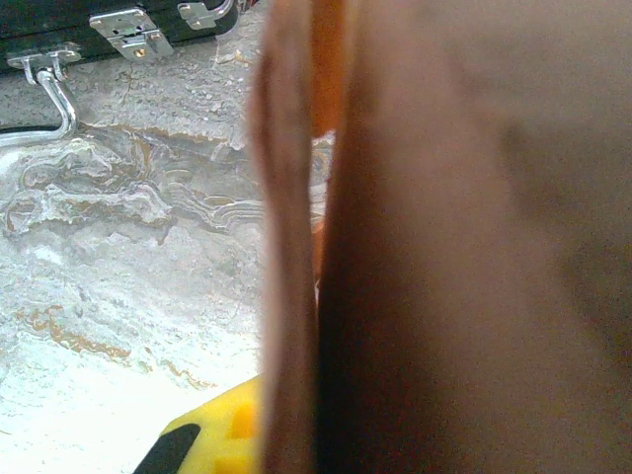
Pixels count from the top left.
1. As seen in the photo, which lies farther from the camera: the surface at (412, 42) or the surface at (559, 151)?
The surface at (412, 42)
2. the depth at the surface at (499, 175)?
About 18.6 centimeters
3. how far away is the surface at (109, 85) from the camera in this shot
About 22.9 centimeters
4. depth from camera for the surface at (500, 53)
About 20.5 centimeters
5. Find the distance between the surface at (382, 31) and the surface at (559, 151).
About 11.2 centimeters
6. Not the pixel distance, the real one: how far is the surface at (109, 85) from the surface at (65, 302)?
About 13.2 centimeters
